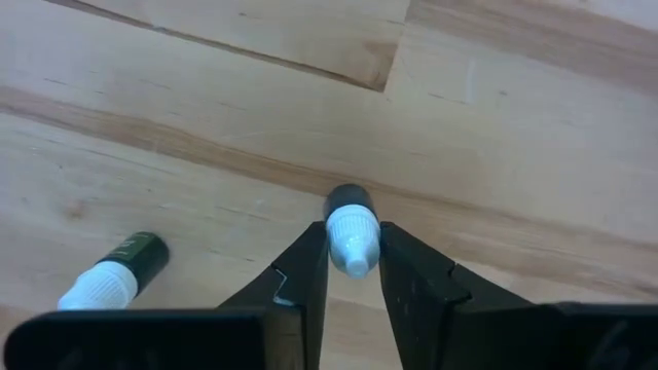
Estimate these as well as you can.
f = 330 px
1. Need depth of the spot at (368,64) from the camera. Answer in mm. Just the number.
119
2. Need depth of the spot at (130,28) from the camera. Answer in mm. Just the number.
117
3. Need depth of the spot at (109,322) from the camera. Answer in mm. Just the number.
34
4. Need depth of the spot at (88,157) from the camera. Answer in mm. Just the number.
131
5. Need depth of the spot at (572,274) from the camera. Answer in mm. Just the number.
140
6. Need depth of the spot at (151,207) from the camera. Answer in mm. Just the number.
136
